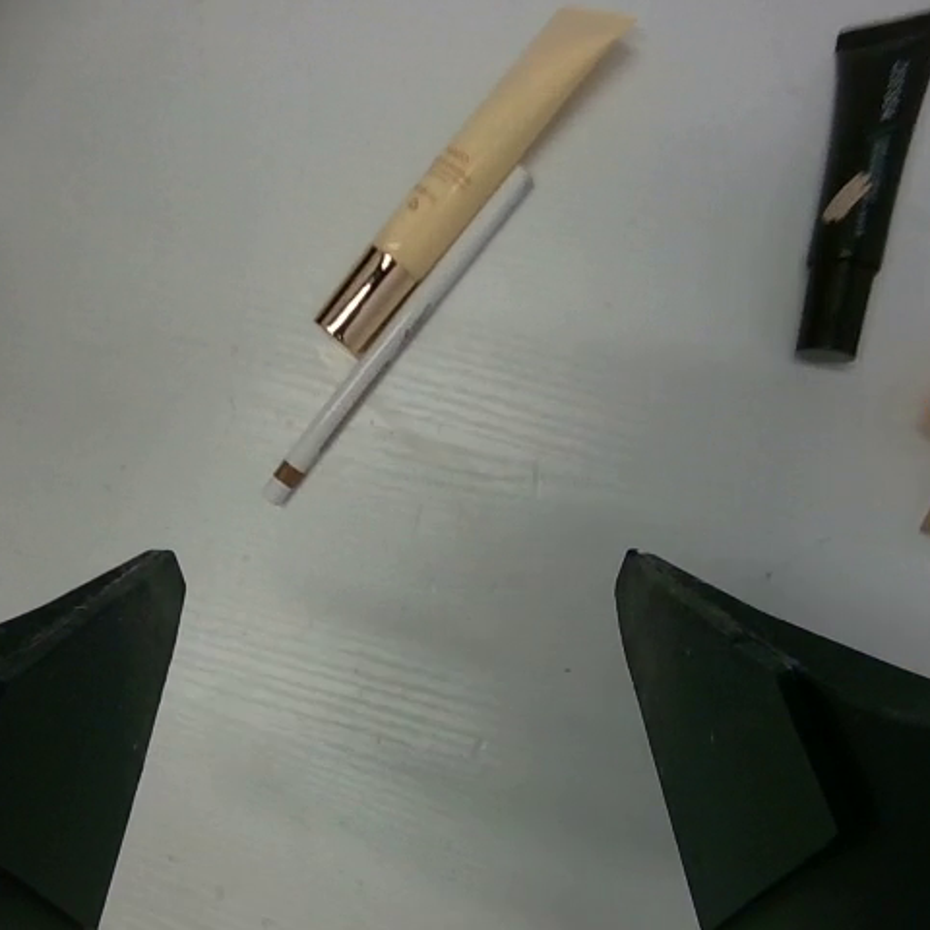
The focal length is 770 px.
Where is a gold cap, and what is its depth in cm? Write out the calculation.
Pixel: (376, 285)
Opposite edges: (337, 339), (396, 262)
Span in the image = √((396 - 337)² + (339 - 262)²) = 97 px
Physical span ≈ 2.8 cm
Distance from the camera = focal length × physical span / span in the image = 770 × 2.8 / 97 = 22.2 cm
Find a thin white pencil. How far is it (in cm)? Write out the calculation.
Pixel: (460, 256)
Opposite edges: (268, 500), (526, 171)
Span in the image = √((526 - 268)² + (500 - 171)²) = 418 px
Physical span ≈ 12.6 cm
Distance from the camera = focal length × physical span / span in the image = 770 × 12.6 / 418 = 23.2 cm
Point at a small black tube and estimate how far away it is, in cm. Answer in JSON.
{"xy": [886, 59], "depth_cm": 20.3}
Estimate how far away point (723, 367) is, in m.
0.219
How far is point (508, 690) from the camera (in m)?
0.224
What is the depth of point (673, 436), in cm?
22.0
